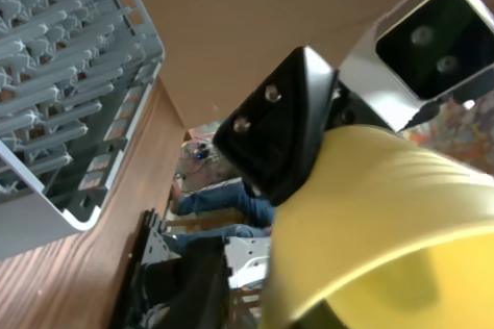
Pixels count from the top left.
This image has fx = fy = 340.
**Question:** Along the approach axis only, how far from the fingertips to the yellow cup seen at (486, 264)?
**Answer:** ~10mm

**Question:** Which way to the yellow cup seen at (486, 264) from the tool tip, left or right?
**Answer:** right

